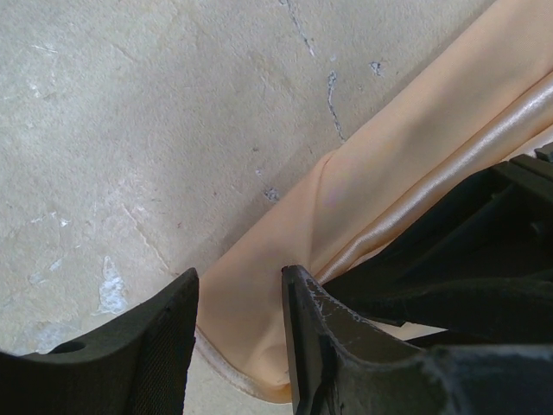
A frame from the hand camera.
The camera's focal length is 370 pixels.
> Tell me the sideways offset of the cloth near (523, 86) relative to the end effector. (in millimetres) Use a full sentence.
For the fingers to line up with the cloth near (523, 86), the hand should shift 113 millimetres to the right.
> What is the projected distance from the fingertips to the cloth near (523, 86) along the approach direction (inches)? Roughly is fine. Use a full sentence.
To be level with the cloth near (523, 86), the gripper must still advance 2 inches.
